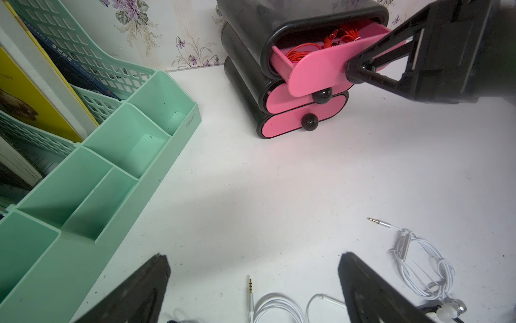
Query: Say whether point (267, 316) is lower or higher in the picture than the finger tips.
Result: Point (267, 316) is lower in the picture.
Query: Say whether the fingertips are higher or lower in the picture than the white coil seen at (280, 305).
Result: The fingertips are higher in the picture.
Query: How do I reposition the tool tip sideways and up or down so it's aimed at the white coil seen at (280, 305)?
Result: 1 inch right, then 6 inches down.
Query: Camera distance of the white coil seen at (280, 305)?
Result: Around 9 inches.
